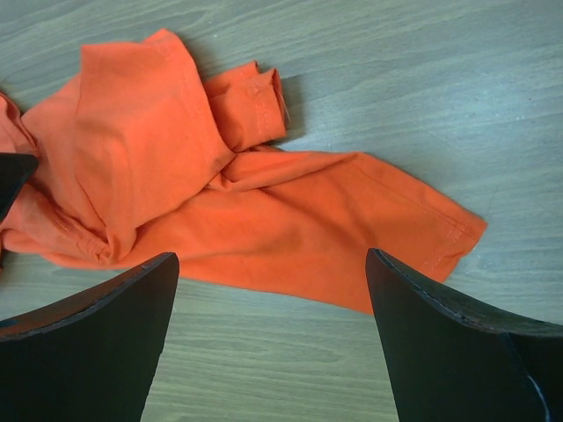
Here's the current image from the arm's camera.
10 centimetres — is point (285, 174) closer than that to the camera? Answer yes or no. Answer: No.
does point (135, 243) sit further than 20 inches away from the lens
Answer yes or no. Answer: No.
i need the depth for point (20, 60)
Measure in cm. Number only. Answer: 36.0
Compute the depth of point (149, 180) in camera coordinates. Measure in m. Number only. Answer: 0.268
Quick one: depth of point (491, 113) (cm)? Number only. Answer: 20.9
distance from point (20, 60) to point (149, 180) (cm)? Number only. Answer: 23.8
